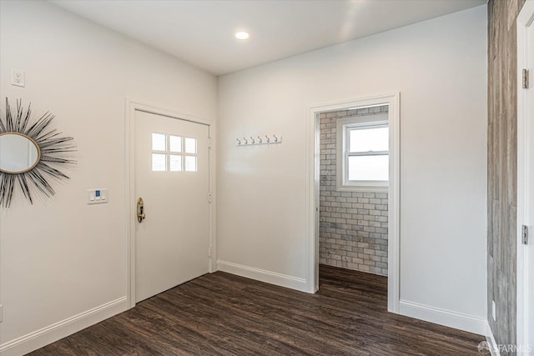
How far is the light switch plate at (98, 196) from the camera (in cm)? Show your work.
Opposite edges: (87, 196), (107, 196)
Physical size ≈ 19.5 cm
Size in the image = 107 − 87 = 20 px
Focal length ≈ 290 px
Depth = focal length × physical size / size in the image = 290 × 19.5 / 20 = 282.8 cm
